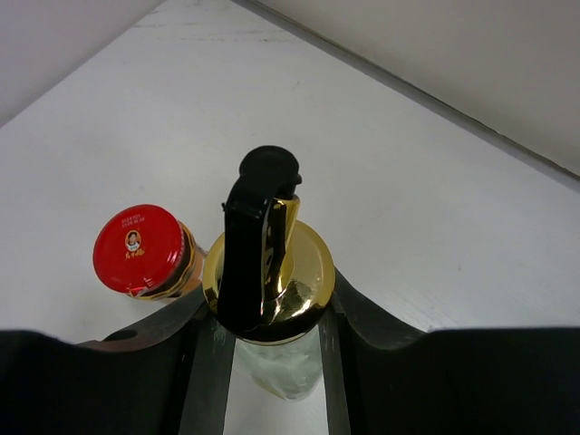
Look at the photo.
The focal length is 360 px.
The camera is separated from the point at (340, 101) by 0.44m.
The z-distance from the camera to the point at (457, 246) is 0.36m.
In this image, the depth of the point at (349, 50) is roughly 0.48m.
The z-distance from the camera to the point at (27, 73) is 0.49m.
The camera sees the point at (546, 291) at a depth of 0.33m.
